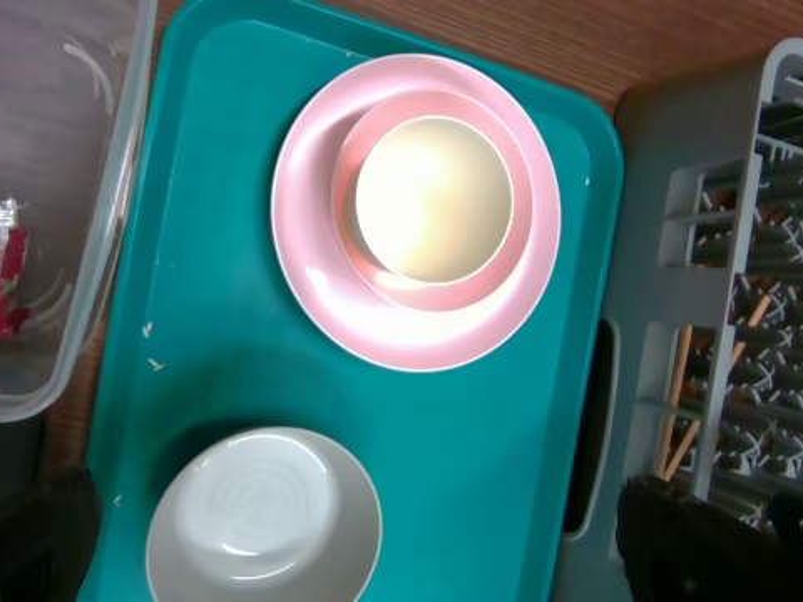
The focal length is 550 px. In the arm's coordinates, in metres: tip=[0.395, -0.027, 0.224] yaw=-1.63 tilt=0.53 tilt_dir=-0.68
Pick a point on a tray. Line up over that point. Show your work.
Tray: at (457, 435)
Where the gripper would land: (231, 346)
Offset right in the picture ≈ 0.146 m
Offset up in the picture ≈ -0.062 m
Picture right, in the arm's axes = (cos(yaw), sin(yaw)) = (cos(-1.63), sin(-1.63)) = (-0.059, -0.998)
Picture up, in the arm's axes = (-sin(yaw), cos(yaw)) = (0.998, -0.059)
Move = offset right * picture right + offset up * picture up = 0.146 * (-0.059, -0.998) + (-0.062) * (0.998, -0.059) = (-0.070, -0.142) m
Target = tip + move = (0.395, -0.027) + (-0.070, -0.142) = (0.325, -0.169) m
Length of the move = sqrt((-0.070)^2 + (-0.142)^2) = 0.158 m
Already lined up (within 0.02 m)? 0.158 >= 0.02, so no
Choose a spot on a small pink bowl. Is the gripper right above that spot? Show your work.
Small pink bowl: at (424, 102)
Where the gripper would land: (231, 346)
Offset right in the picture ≈ 0.093 m
Offset up in the picture ≈ 0.133 m
Picture right, in the arm's axes = (cos(yaw), sin(yaw)) = (cos(-1.63), sin(-1.63)) = (-0.059, -0.998)
Picture up, in the arm's axes = (-sin(yaw), cos(yaw)) = (0.998, -0.059)
Move = offset right * picture right + offset up * picture up = 0.093 * (-0.059, -0.998) + 0.133 * (0.998, -0.059) = (0.127, -0.101) m
Target = tip + move = (0.395, -0.027) + (0.127, -0.101) = (0.522, -0.128) m
Length of the move = sqrt(0.127^2 + (-0.101)^2) = 0.162 m
Lined up (within 0.02 m)? 0.162 >= 0.02, so no
